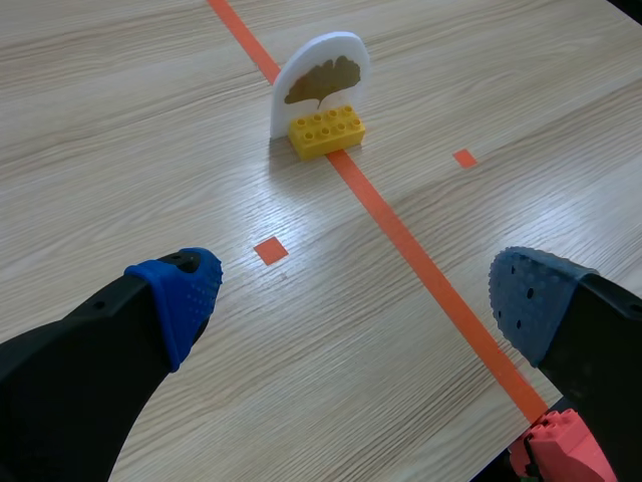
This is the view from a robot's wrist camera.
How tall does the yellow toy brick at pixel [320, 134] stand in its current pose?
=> 24 mm
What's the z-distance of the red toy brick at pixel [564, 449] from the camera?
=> 247 mm
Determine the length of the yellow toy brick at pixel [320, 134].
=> 68 mm
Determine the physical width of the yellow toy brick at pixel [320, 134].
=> 36 mm
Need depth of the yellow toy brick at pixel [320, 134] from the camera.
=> 351 mm
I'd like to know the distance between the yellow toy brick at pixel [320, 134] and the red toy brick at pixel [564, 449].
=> 296 mm
